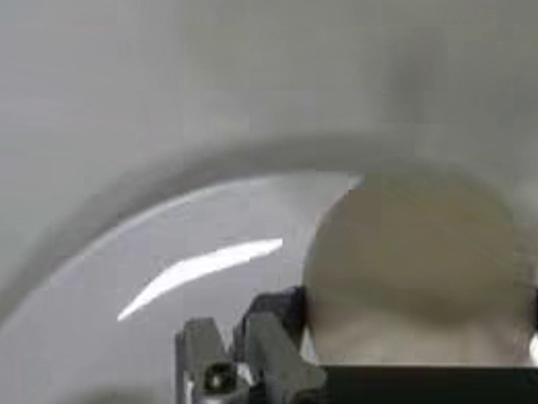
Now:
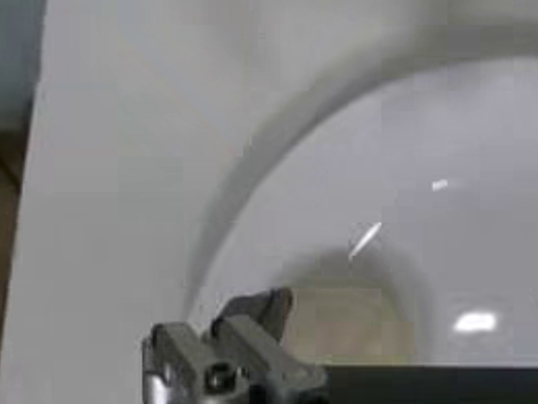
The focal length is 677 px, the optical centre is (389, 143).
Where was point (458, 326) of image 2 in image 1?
out of view
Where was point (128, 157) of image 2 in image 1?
out of view
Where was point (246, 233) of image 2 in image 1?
out of view
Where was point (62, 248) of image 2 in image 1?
out of view
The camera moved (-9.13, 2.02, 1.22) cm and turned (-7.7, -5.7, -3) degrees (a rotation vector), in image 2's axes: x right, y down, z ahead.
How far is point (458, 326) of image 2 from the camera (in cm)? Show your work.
Match in image 1: out of view, so can't triangulate
Depth by eye ≈ 33.8 cm
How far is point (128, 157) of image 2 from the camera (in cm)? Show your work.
Match in image 1: out of view, so can't triangulate
Depth by eye ≈ 33.3 cm
